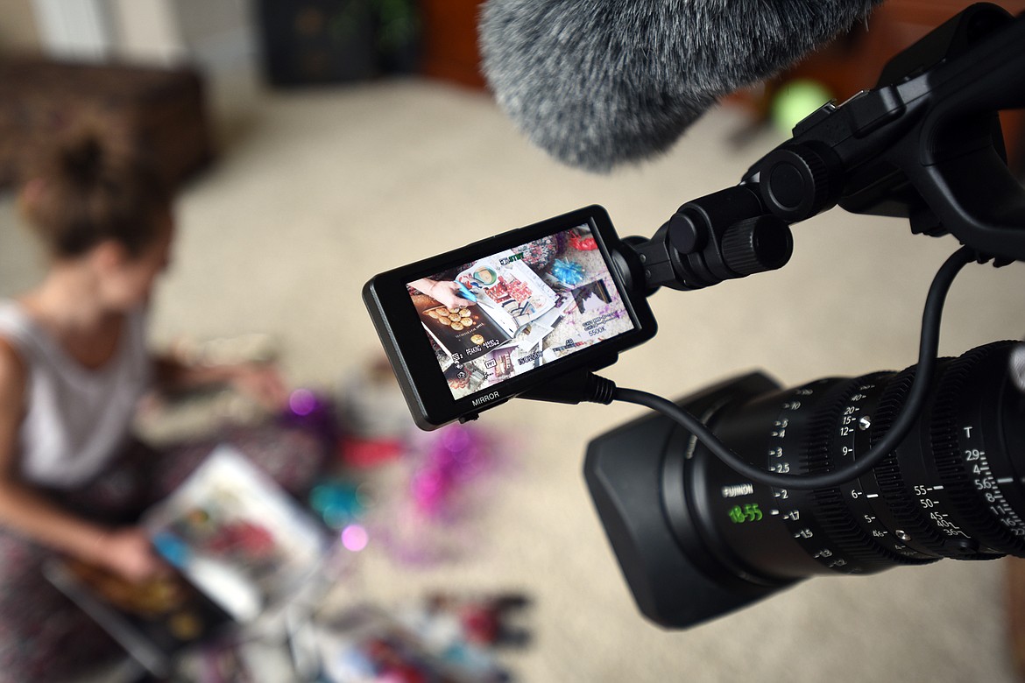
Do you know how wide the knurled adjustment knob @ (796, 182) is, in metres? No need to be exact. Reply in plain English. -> Measured across, the knurled adjustment knob @ (796, 182) comes to 0.04 m.
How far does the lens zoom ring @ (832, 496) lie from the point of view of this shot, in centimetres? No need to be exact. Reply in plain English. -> The range from the camera to the lens zoom ring @ (832, 496) is 58 cm.
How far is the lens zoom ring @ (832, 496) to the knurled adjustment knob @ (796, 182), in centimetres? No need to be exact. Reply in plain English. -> The vector from the lens zoom ring @ (832, 496) to the knurled adjustment knob @ (796, 182) has a length of 16 cm.
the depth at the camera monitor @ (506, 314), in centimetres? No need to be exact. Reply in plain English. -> Relative to the camera, the camera monitor @ (506, 314) sits at a depth of 57 cm.
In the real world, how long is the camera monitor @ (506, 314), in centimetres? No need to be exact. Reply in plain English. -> A ruler laid along the camera monitor @ (506, 314) would read about 12 cm.
